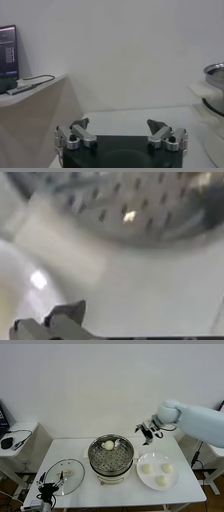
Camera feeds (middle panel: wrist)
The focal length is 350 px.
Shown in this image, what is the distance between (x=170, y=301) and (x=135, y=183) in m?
0.24

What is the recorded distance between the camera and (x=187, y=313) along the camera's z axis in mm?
550

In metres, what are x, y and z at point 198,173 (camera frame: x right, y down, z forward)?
(0.097, -0.092, 0.375)

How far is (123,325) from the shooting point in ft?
1.70

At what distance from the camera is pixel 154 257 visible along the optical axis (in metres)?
0.53

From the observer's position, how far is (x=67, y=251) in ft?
0.93

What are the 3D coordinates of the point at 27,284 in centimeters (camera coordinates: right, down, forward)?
(-10.6, 3.5, 45.4)

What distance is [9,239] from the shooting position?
0.46 metres

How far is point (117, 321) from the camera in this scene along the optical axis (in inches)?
20.25

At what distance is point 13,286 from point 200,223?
24.8cm

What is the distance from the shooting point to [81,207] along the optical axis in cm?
34.4

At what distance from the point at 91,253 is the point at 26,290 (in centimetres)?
19.5

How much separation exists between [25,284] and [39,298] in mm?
26

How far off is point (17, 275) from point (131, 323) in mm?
181

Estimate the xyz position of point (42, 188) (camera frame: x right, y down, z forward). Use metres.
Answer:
(-0.065, -0.064, 0.326)

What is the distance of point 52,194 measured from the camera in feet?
1.09

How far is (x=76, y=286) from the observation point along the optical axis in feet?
1.61
